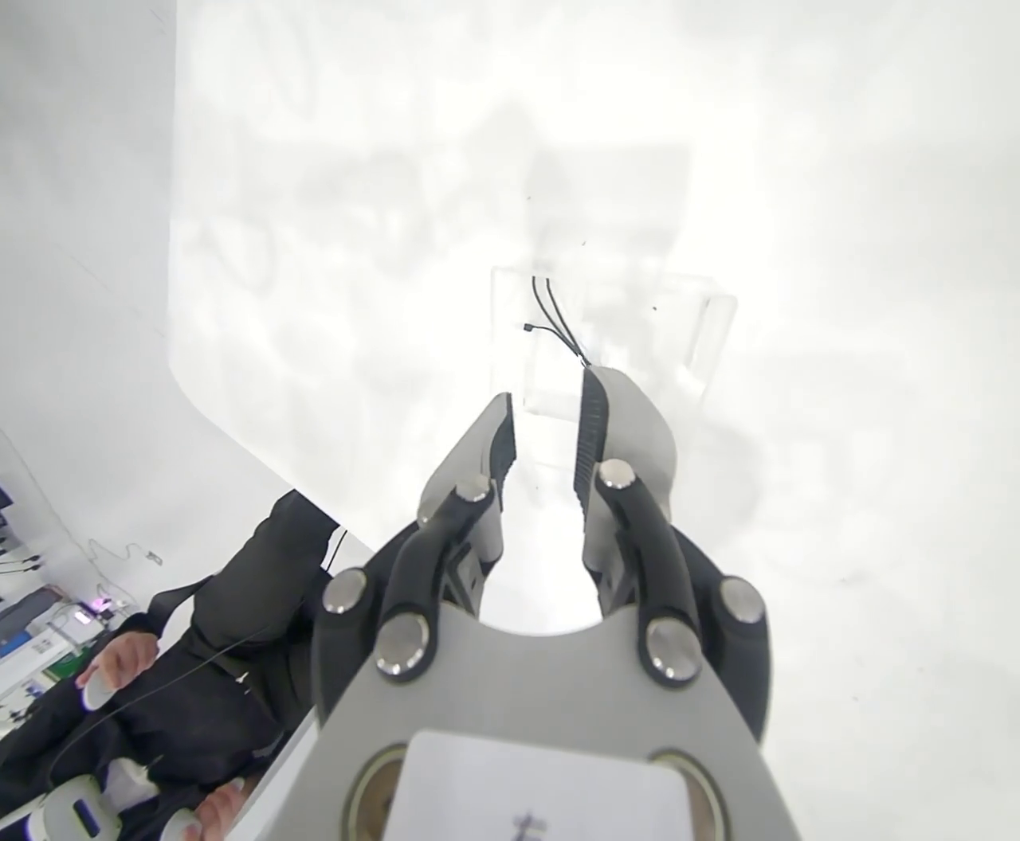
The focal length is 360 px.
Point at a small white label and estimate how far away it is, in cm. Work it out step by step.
Pixel: (462, 787)
Edge pixels: (398, 786), (685, 786)
Size in pixels = 685 - 398 = 287 px
Physical size ≈ 3.8 cm
Depth = focal length * physical size / size in pixels = 360 * 3.8 / 287 = 4.8 cm
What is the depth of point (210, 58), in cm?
18.6
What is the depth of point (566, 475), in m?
0.228
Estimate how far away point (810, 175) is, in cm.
13.3
